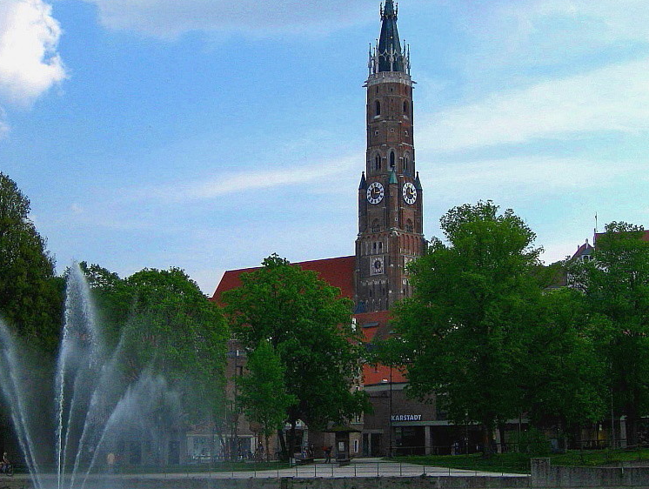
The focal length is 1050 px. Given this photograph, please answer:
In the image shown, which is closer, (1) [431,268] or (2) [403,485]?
(2) [403,485]

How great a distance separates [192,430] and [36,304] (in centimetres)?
1911

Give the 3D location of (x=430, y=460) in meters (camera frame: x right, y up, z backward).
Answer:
(6.79, -13.87, -67.14)

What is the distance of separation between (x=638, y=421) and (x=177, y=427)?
3079 centimetres

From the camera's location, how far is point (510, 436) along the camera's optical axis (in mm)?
64404

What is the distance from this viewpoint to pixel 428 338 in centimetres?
6609

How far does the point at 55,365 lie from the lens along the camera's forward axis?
6603cm

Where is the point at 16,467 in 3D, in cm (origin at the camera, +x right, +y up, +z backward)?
(-1903, -1383, -6631)

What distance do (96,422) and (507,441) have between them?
26.0 meters

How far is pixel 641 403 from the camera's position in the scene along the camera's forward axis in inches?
2488

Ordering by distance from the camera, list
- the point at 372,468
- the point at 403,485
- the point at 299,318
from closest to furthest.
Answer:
1. the point at 403,485
2. the point at 372,468
3. the point at 299,318

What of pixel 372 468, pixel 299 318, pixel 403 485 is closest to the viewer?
pixel 403 485

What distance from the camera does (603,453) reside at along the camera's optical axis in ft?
203

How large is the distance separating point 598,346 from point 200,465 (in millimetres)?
26057

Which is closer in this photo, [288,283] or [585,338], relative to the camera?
[585,338]

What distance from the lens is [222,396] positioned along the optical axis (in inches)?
2863

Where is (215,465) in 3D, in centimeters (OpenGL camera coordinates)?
(-700, -1419, -6812)

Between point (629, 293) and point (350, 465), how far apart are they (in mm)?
20886

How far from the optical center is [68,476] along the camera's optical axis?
58728 mm

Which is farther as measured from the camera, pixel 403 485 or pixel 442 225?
pixel 442 225

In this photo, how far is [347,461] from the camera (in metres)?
72.2

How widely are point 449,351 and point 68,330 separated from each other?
980 inches

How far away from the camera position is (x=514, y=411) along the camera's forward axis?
62.9 meters
